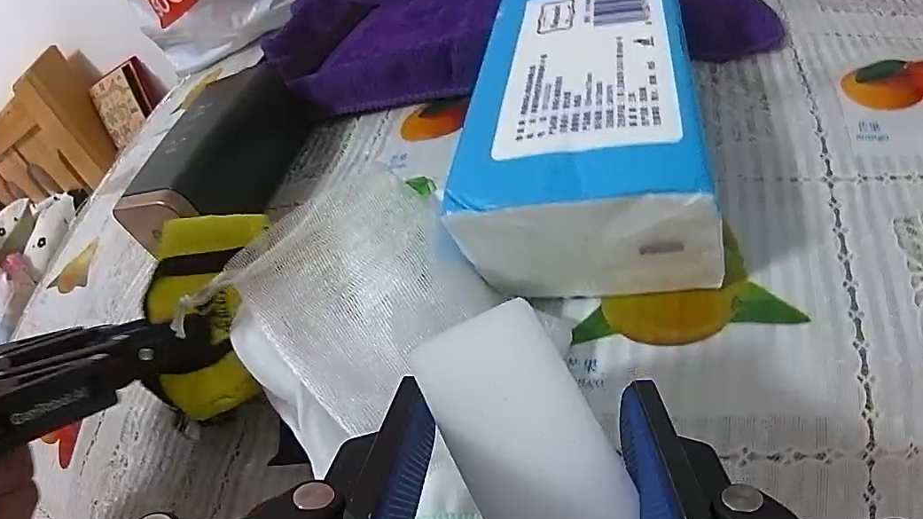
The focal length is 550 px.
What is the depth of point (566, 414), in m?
0.110
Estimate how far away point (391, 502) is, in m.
0.076
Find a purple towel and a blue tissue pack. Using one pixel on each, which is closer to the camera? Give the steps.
Purple towel: at (416, 49), depth ≈ 30.0 cm
Blue tissue pack: at (578, 184), depth ≈ 16.6 cm
Compare the depths: 16.6 < 30.0
Answer: blue tissue pack
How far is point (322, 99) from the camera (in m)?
0.331
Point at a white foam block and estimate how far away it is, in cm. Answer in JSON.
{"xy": [553, 493], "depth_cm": 9.7}
